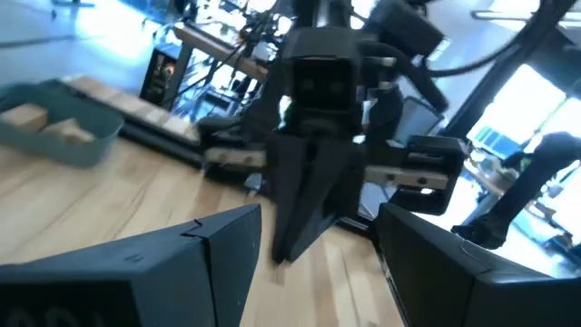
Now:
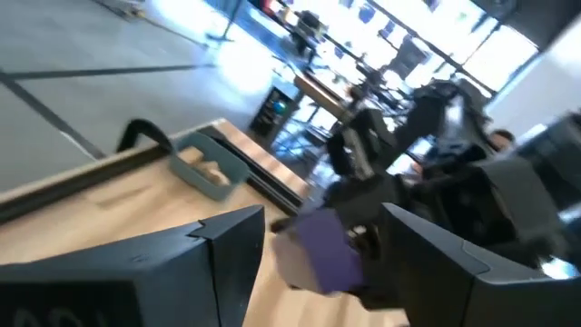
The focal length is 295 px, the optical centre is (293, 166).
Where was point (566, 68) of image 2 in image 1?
out of view
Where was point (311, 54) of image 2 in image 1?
[193, 9]
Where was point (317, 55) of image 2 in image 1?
[198, 8]
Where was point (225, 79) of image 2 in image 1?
[95, 52]
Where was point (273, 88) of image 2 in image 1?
[156, 52]
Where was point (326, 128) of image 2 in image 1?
[228, 87]
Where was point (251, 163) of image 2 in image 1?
[133, 119]
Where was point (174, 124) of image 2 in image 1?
hidden
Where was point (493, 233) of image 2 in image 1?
moved
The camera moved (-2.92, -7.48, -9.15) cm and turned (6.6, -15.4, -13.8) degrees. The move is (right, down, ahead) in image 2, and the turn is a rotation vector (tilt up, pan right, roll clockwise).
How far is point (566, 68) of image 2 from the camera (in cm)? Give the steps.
In image 1: out of view, so can't triangulate
Depth by eye: about 345.2 cm
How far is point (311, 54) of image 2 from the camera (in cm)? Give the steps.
In image 1: (193, 9)
Lens distortion: small
With the camera's turn undone = (193, 9) rotated by (-6.6, 15.4, 13.8) degrees = (310, 46)
Disparity in y = 46 - 54 = -8 px, too small to triangulate
Depth by eye: about 417.8 cm
